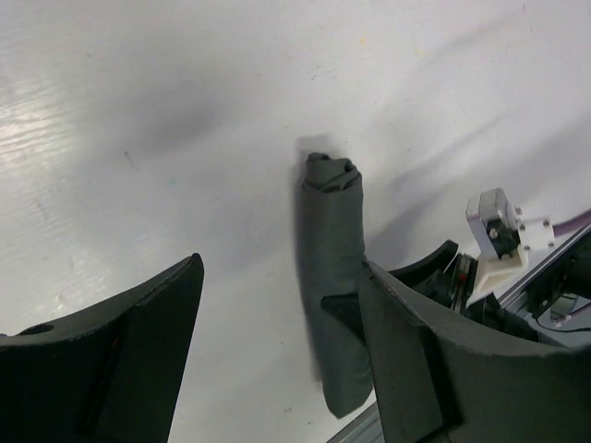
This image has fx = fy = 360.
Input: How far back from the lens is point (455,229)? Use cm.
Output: 44.8 cm
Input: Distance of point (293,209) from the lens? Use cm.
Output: 33.0 cm
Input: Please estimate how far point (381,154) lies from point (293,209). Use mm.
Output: 111 mm
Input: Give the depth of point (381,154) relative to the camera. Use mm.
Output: 363 mm
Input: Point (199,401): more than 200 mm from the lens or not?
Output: Yes
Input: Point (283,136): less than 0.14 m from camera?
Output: No
